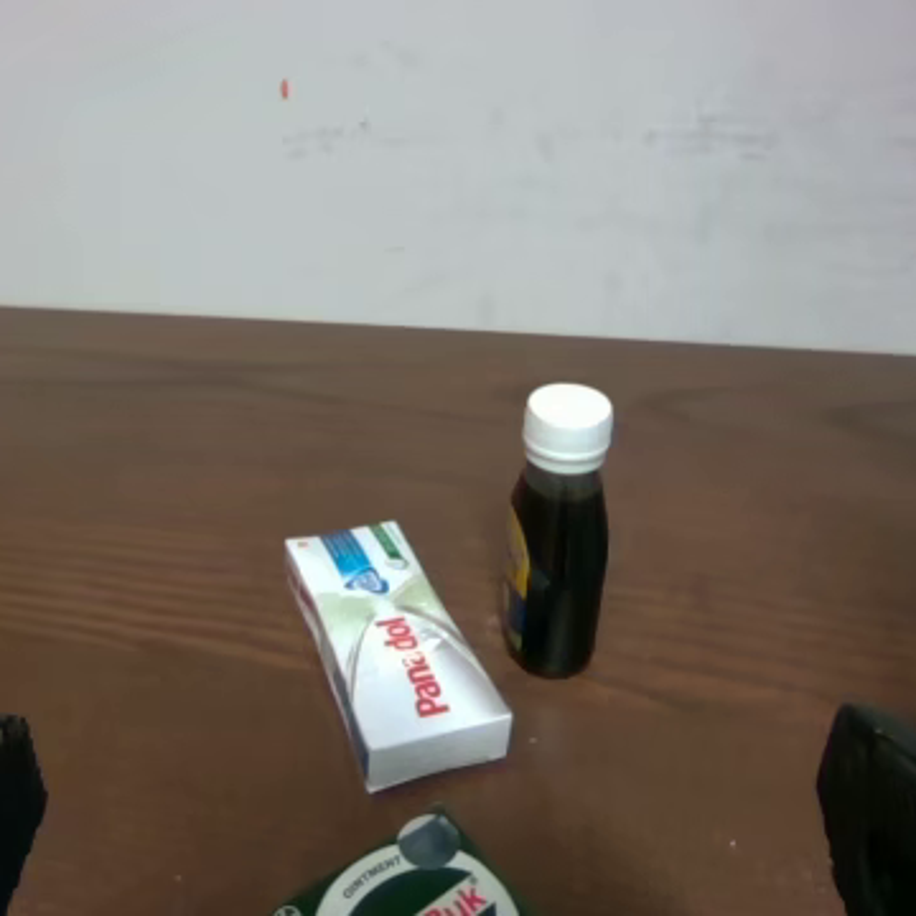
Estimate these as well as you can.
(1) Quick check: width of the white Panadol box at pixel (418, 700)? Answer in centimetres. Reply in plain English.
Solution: Side to side, the width of the white Panadol box at pixel (418, 700) is about 4.9cm.
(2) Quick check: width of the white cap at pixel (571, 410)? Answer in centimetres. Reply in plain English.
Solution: Side to side, the width of the white cap at pixel (571, 410) is about 2.8cm.
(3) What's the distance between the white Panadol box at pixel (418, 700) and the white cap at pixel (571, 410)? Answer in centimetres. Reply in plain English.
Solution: Measured in 3D, the distance from the white Panadol box at pixel (418, 700) to the white cap at pixel (571, 410) is 10.9cm.
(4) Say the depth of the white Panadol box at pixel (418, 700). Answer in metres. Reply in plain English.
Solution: Measured from the camera, the white Panadol box at pixel (418, 700) is 0.276m away.
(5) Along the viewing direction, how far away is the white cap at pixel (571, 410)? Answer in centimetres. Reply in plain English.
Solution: The white cap at pixel (571, 410) appears at a camera distance of 27.6cm.
